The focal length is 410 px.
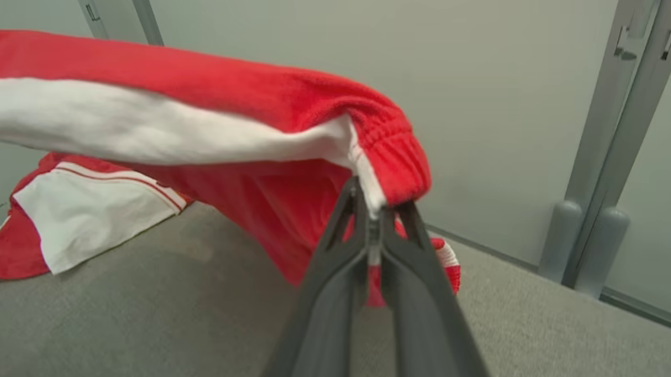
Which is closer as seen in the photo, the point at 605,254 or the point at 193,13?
the point at 605,254

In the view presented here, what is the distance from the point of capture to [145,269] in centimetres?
39.9

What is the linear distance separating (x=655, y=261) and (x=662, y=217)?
0.07 meters

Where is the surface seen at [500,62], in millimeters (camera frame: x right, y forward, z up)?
(193, 462, 146)

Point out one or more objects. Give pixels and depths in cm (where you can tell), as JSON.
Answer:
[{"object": "jersey", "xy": [75, 206]}, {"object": "garment", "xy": [175, 81]}, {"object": "metal post", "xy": [653, 46], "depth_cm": 36.9}]

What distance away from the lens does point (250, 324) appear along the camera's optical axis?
0.33 m

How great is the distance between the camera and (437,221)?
2.187ft

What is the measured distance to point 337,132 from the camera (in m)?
0.12

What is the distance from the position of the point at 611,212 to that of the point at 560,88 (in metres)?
0.17

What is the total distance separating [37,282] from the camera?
404 millimetres

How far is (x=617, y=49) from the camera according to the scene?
15.25 inches

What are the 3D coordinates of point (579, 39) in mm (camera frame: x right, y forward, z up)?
(253, 402, 154)

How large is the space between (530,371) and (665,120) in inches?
11.94

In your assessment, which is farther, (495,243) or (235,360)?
(495,243)

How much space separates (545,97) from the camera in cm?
45.7

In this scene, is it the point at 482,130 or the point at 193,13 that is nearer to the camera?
the point at 482,130

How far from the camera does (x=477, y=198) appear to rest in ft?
1.95

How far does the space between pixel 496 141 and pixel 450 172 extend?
0.296 feet
